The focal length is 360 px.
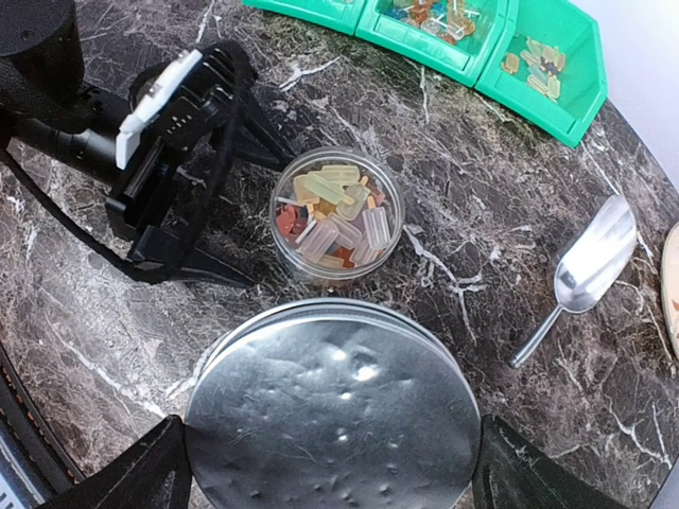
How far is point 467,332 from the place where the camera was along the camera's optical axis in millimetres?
269

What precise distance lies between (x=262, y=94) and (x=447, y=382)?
290 mm

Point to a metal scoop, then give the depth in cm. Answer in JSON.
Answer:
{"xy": [588, 264], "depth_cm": 24.7}

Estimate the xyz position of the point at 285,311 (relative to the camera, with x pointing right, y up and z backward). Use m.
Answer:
(-0.011, -0.014, -0.091)

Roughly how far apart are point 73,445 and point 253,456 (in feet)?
0.805

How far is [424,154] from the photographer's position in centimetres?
30.1

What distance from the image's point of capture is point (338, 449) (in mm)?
84

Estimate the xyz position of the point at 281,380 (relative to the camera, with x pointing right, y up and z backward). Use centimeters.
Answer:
(-1.2, -3.0, -8.4)

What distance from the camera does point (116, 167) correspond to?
0.189 meters

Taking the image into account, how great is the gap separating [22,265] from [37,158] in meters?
0.105

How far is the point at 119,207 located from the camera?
0.174 meters

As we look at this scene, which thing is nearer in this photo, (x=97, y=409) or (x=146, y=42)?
(x=97, y=409)

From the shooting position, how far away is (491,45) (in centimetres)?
26.5

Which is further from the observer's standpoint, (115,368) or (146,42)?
(146,42)

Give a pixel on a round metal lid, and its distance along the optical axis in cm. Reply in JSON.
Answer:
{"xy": [334, 408], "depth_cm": 8.4}

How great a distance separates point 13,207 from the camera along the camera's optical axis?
24.9 centimetres

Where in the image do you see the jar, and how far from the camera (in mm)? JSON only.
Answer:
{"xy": [337, 217], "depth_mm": 232}

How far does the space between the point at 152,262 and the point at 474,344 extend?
0.238 metres

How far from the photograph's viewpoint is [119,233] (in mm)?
198
